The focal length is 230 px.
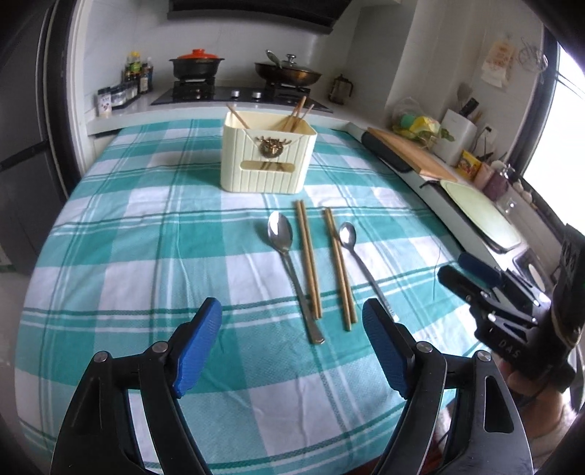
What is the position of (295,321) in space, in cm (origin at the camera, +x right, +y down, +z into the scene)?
(0.5, 9.2, 25.2)

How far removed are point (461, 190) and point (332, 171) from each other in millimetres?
418

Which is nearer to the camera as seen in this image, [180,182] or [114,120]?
[180,182]

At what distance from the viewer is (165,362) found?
65mm

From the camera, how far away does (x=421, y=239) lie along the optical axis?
1.391ft

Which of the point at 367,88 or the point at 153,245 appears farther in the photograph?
the point at 367,88

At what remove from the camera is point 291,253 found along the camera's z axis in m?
0.328

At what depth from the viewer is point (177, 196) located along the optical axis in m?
0.363

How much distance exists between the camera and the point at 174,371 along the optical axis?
6.3 centimetres

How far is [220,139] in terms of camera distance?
0.568 m

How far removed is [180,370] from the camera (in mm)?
64

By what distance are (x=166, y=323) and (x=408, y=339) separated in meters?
0.237

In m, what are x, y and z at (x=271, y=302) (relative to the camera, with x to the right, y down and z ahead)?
(-0.023, 0.072, 0.263)

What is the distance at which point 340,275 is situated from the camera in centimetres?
31.0

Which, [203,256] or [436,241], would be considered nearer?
[203,256]

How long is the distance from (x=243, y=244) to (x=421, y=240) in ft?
1.182

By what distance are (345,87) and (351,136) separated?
21.22 inches
